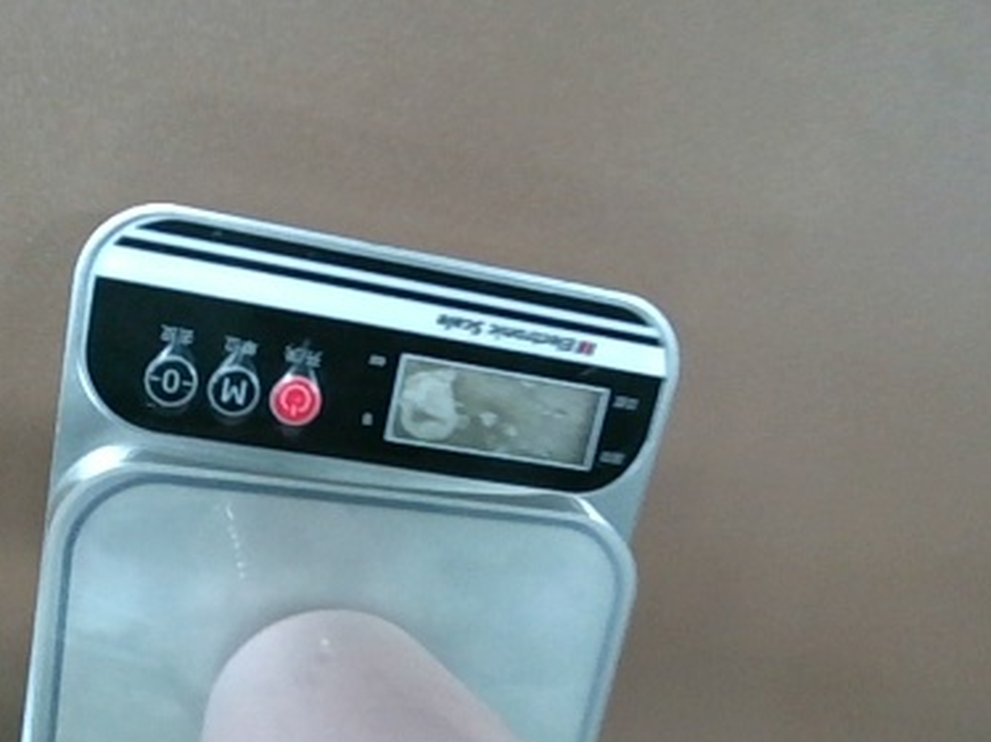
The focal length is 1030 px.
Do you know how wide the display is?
About 21 millimeters, judging by the image.
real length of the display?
around 53 millimeters
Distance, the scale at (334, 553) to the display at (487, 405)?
Roughly 52 millimeters in a straight line.
